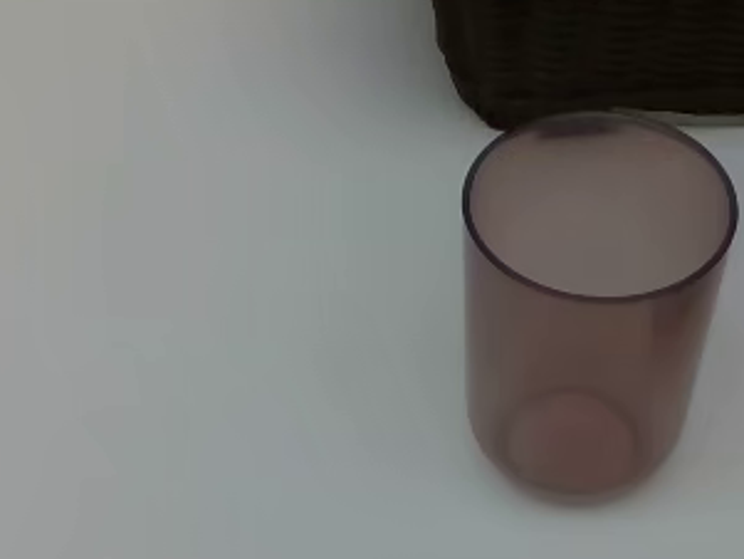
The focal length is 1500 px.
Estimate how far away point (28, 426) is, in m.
0.47
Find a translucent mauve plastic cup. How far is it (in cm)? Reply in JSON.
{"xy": [601, 302], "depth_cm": 36.5}
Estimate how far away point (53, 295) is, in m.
0.51
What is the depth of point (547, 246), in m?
0.42
